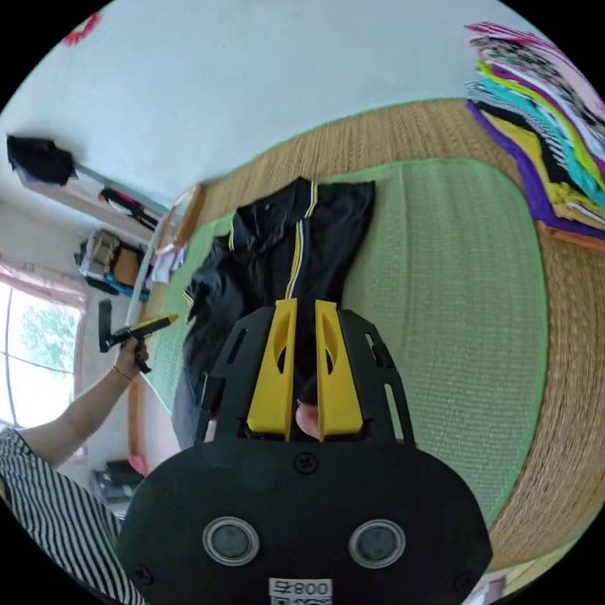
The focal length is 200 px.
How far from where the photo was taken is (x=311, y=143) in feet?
1.831

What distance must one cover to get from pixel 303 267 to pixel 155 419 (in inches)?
133.72

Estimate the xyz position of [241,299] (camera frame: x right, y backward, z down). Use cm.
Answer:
(-16.3, -52.8, -0.9)

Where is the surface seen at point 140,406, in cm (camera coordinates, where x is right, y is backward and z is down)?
(-297.5, -267.0, 185.5)

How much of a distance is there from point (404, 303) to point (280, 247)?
0.326m

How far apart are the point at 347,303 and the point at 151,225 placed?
1724mm

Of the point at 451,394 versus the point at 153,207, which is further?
the point at 153,207

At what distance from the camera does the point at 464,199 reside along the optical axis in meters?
0.269

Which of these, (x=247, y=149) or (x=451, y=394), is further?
(x=247, y=149)

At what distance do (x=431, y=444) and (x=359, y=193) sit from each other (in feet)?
1.583

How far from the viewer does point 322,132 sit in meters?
0.546

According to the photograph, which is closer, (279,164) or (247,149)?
(279,164)

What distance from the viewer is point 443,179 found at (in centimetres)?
29.8

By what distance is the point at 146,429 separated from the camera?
7.905 feet

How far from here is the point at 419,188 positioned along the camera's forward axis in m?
0.324

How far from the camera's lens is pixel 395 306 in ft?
1.005

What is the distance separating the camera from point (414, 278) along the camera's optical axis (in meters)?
0.299

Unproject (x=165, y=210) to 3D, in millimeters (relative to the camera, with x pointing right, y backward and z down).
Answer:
(-1089, -1301, -730)

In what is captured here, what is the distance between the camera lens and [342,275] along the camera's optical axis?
0.366 m

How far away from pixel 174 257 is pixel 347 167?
0.989m

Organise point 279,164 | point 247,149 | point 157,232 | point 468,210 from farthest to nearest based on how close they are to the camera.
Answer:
point 157,232 → point 247,149 → point 279,164 → point 468,210

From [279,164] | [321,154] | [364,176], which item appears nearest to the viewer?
[364,176]

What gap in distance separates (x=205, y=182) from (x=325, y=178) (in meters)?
0.890
